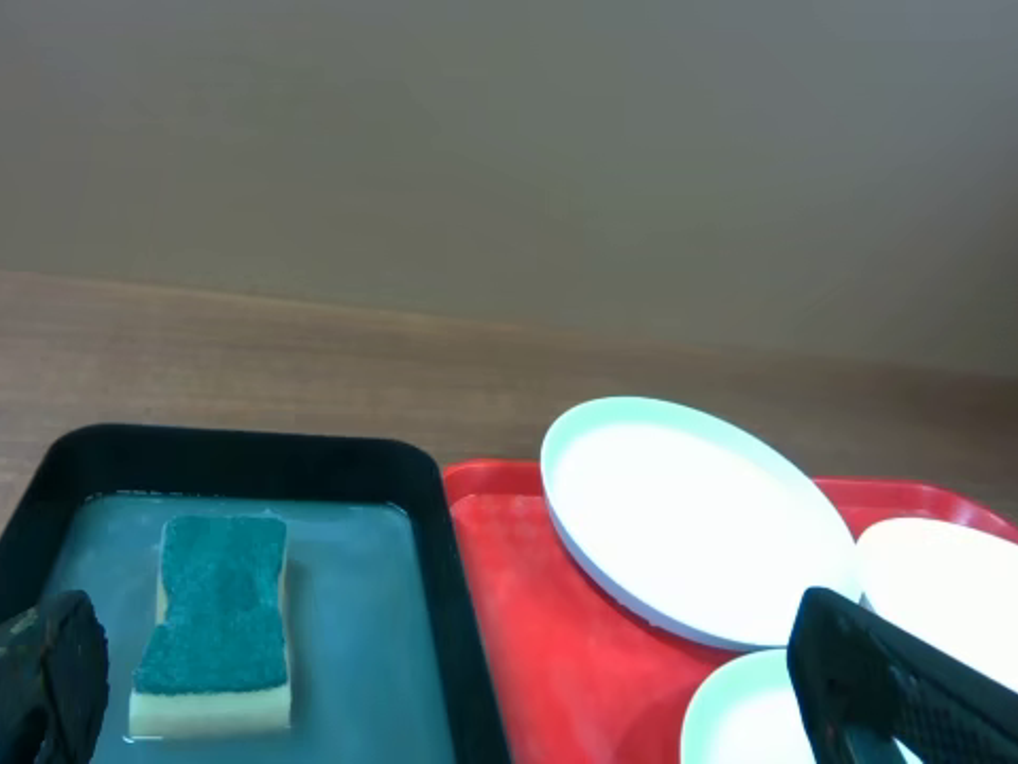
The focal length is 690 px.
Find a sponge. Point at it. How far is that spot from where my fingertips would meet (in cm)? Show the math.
Where the fingertips would meet: pixel (441, 627), depth ~ 9.5 cm
Sponge: pixel (208, 680), depth ~ 24.2 cm
Forward = object depth - fingertip depth = 24.2 - 9.5 = 14.7 cm
Right of the fingertips ~ -8.4 cm
Down from the fingertips ~ 7.1 cm
Straight-line distance = sqrt(forward**2 + right**2 + down**2) = sqrt(14.7**2 + (-8.4)**2 + 7.1**2) = 18.4 cm
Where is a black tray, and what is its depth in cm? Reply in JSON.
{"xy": [111, 459], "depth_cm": 34.3}
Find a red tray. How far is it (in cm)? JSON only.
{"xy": [597, 675], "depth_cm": 30.9}
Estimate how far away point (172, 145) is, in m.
0.53
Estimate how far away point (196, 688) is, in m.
0.24
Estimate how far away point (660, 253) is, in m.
0.64
